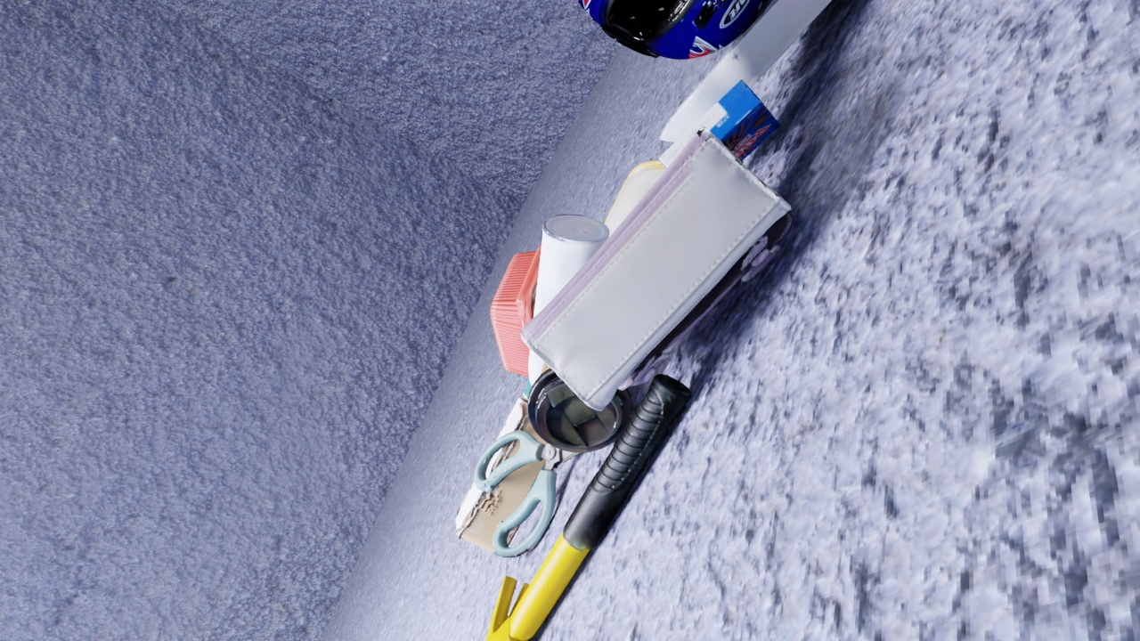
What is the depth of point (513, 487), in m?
0.91
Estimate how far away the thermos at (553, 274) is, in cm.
85.7
